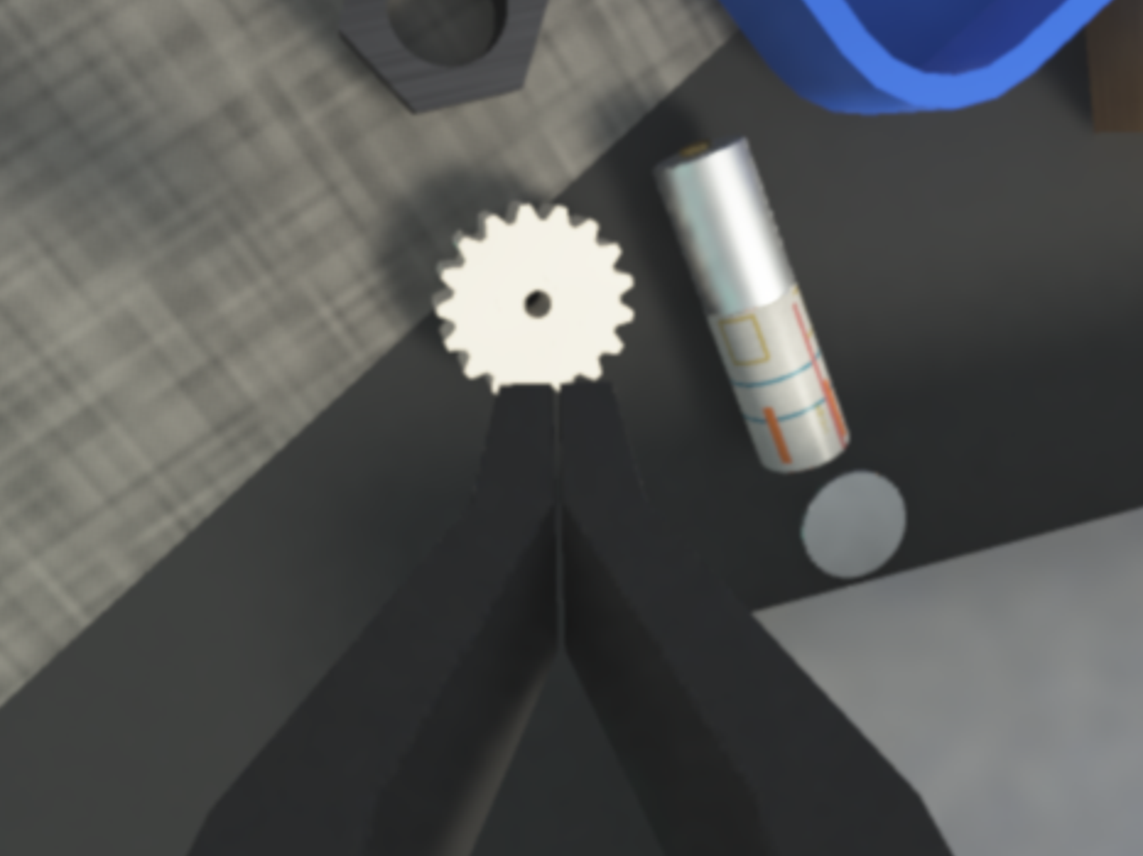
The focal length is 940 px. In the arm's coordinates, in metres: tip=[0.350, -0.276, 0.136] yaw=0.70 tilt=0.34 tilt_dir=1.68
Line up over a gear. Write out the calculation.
Gear: at (553, 320)
Spot straight below the gripper: (506, 372)
Offset right in the picture ≈ 0.009 m
Offset up in the picture ≈ 0.009 m
Picture right, in the arm's axes = (cos(yaw), sin(yaw)) = (cos(0.70), sin(0.70)) = (0.765, 0.644)
Picture up, in the arm's axes = (-sin(yaw), cos(yaw)) = (-0.644, 0.765)
Move = offset right × picture right + offset up × picture up = 0.009 × (0.765, 0.644) + 0.009 × (-0.644, 0.765) = (0.001, 0.013) m
Target = tip + move = (0.350, -0.276) + (0.001, 0.013) = (0.351, -0.263) m
Distance to move = √(0.001² + 0.013²) = 0.013 m
Lined up already (within 0.02 m)? 0.013 < 0.02, so yes
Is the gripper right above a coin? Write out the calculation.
Coin: at (852, 523)
Spot straight below the gripper: (506, 372)
Offset right in the picture ≈ 0.077 m
Offset up in the picture ≈ -0.042 m
Picture right, in the arm's axes = (cos(yaw), sin(yaw)) = (cos(0.70), sin(0.70)) = (0.765, 0.644)
Picture up, in the arm's axes = (-sin(yaw), cos(yaw)) = (-0.644, 0.765)
Move = offset right × picture right + offset up × picture up = 0.077 × (0.765, 0.644) + (-0.042) × (-0.644, 0.765) = (0.086, 0.017) m
Target = tip + move = (0.350, -0.276) + (0.086, 0.017) = (0.436, -0.259) m
Distance to move = √(0.086² + 0.017²) = 0.088 m
Lined up (within 0.02 m)? 0.088 ≥ 0.02, so no
